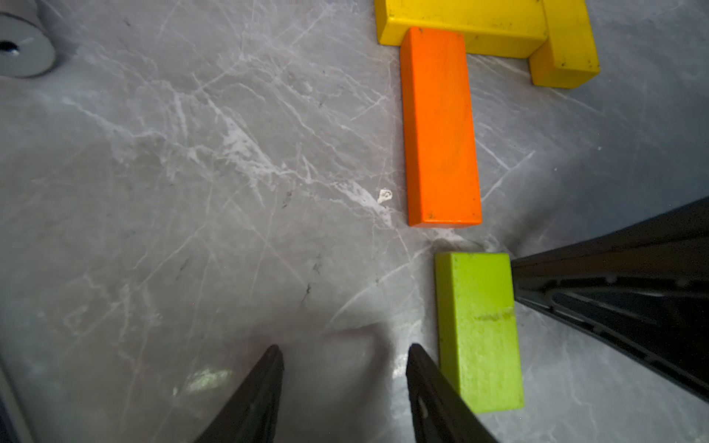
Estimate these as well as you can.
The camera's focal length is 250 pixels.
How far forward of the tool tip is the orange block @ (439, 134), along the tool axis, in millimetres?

54

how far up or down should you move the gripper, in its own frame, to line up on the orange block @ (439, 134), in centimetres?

6.8 up

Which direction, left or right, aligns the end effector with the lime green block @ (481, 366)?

right

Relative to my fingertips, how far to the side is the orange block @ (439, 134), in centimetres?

4.2 to the right

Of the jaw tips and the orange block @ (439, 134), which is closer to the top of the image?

the orange block @ (439, 134)

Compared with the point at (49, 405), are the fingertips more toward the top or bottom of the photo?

top

